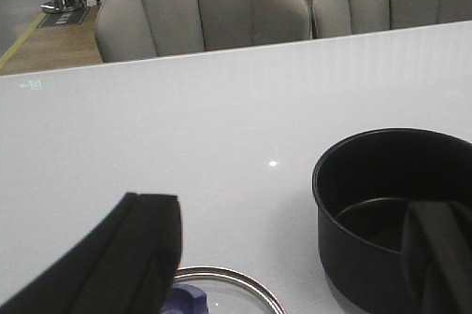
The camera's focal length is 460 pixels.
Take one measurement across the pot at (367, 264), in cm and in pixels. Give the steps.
Physical size ~ 17.7 cm
Edges: (329, 279), (471, 144)
Size in pixels = sqrt((471 - 329)**2 + (279 - 144)**2) = 196 px
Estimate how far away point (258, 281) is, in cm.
41.3
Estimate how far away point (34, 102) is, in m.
0.72
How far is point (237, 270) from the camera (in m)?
0.42
